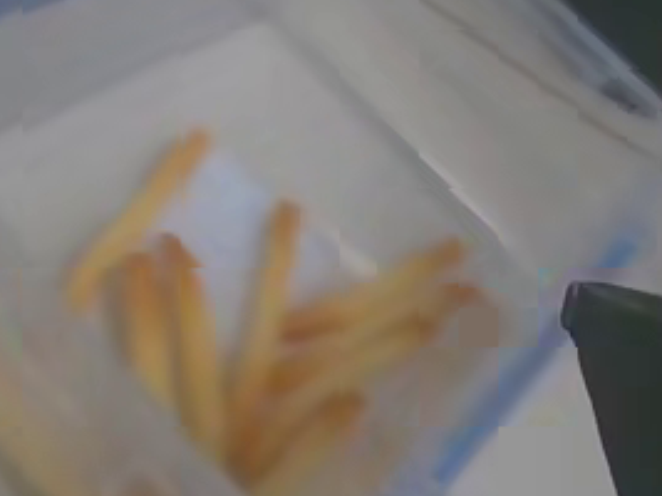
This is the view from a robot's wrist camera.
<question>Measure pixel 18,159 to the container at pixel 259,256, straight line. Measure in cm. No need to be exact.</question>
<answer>6 centimeters</answer>
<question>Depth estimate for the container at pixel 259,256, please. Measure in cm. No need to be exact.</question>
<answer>23 centimeters</answer>
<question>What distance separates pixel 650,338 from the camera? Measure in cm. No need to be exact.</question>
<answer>9 centimeters</answer>
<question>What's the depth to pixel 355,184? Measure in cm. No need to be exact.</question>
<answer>27 centimeters</answer>
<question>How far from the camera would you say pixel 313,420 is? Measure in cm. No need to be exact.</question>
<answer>21 centimeters</answer>
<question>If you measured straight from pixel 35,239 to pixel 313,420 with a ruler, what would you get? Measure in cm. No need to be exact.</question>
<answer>7 centimeters</answer>
